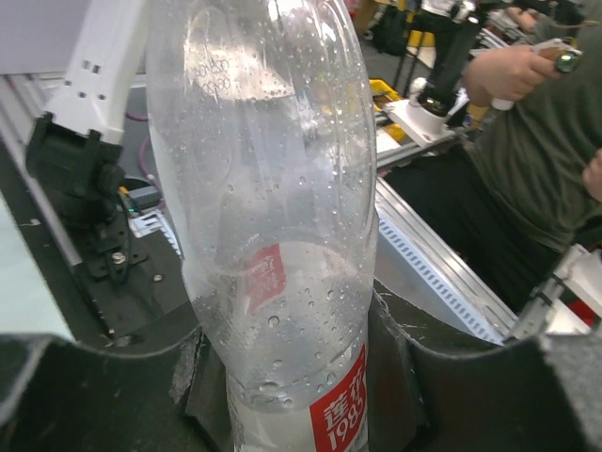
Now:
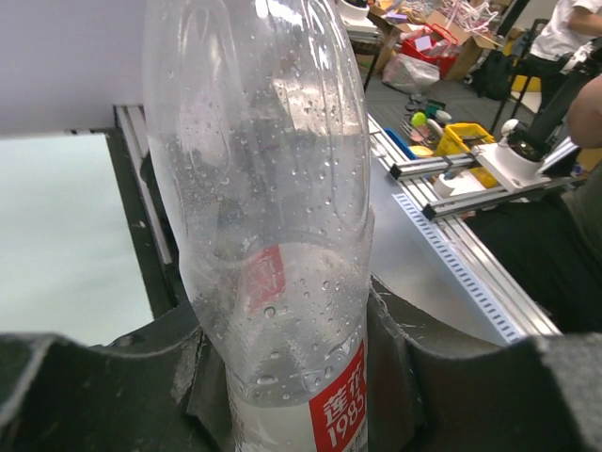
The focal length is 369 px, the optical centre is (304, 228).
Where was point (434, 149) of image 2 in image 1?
hidden
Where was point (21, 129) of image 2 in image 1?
out of view
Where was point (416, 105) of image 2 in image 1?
hidden
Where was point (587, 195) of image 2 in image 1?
[486, 145]
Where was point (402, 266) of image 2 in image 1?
hidden
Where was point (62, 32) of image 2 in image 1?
out of view
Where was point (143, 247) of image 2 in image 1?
[42, 248]
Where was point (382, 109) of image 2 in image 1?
hidden
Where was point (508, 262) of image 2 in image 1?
[425, 214]
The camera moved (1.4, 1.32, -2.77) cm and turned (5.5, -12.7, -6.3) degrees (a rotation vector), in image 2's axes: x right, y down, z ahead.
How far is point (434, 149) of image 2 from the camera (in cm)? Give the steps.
In image 1: hidden, so can't triangulate
Estimated depth ≈ 230.2 cm
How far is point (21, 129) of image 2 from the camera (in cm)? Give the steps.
In image 1: out of view, so can't triangulate
Estimated depth ≈ 65.0 cm
